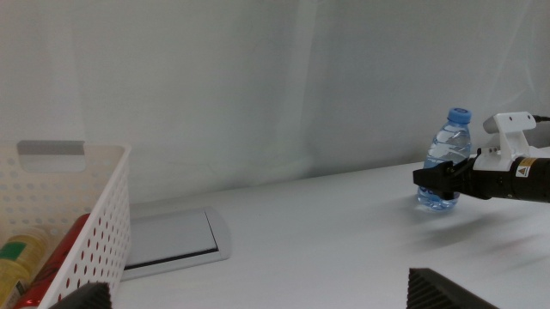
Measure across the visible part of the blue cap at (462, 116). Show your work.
True span ≈ 3.0 cm
Opposite edges: (449, 112), (470, 119)
Span in the image = sqrt((470 - 449)^2 + (119 - 112)^2) = 22 px
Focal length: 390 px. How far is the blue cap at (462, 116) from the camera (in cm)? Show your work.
Depth = focal length * true span / span in the image = 390 * 3.0 / 22 = 53.2 cm
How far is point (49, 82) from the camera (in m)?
0.47
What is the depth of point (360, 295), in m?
0.44
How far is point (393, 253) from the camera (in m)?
0.49
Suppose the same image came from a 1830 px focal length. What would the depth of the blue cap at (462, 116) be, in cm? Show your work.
Depth = focal length * true span / span in the image = 1830 * 3.0 / 22 = 249.5 cm
